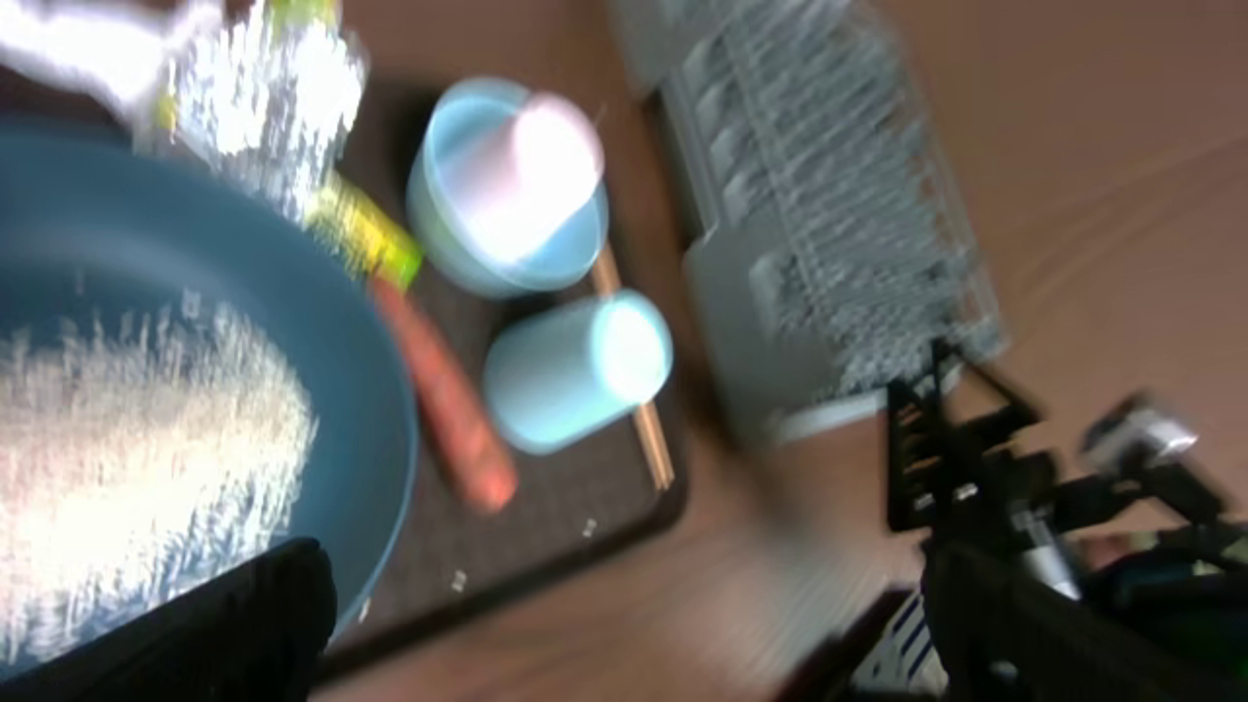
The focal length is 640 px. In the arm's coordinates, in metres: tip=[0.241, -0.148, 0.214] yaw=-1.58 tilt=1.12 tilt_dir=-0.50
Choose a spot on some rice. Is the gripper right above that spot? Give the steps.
Rice: at (158, 422)
Going straight down, the gripper lands at: (219, 625)
Gap right in the image: about -0.041 m
Gap up in the image: about 0.069 m
Image right, in the arm's axes = (cos(yaw), sin(yaw)) = (cos(-1.58), sin(-1.58)) = (-0.009, -1.000)
Image up, in the arm's axes = (-sin(yaw), cos(yaw)) = (1.000, -0.009)
Move = gap right * image right + gap up * image up = -0.041 * (-0.009, -1.000) + 0.069 * (1.000, -0.009) = (0.069, 0.040) m
New position = tip + move = (0.241, -0.148) + (0.069, 0.040) = (0.310, -0.108) m
Distance to move = sqrt(0.069^2 + 0.040^2) = 0.080 m
Lined up (within 0.02 m)? 0.080 >= 0.02, so no
